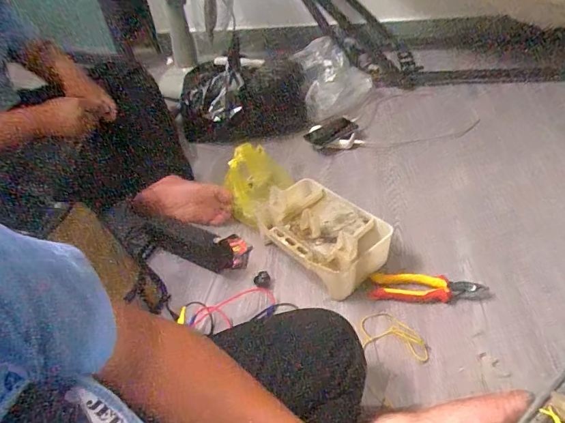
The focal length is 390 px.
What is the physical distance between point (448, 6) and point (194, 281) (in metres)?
1.47

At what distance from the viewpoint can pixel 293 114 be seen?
1241 mm

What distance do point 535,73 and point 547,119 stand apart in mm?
143

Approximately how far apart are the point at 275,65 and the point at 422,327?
90.8 centimetres

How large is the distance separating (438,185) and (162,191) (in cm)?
69.7

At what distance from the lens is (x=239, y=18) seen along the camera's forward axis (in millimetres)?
1617

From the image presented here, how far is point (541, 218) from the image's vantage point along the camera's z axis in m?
0.96

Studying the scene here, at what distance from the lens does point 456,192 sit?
3.309 feet

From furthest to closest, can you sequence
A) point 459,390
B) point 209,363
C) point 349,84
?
1. point 349,84
2. point 459,390
3. point 209,363

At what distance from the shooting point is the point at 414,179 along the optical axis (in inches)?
40.85

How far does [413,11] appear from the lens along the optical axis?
5.265 ft

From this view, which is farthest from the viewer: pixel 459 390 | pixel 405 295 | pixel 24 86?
pixel 24 86

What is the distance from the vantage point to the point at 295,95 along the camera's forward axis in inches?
47.13

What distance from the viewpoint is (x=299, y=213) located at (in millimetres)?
833

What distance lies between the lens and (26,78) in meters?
0.83

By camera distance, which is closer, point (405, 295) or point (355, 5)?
point (405, 295)

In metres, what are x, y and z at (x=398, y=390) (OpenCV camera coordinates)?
(0.179, 0.275, 0.607)

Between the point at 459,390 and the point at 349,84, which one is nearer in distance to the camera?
the point at 459,390

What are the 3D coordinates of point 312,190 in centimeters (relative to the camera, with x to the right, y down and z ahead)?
(6.5, -4.7, 86.1)

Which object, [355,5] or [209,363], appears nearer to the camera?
[209,363]

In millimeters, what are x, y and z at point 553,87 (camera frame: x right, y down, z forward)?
(791, -361, 1151)

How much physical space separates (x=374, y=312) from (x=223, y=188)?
0.43 meters

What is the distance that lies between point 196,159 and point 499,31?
1037mm
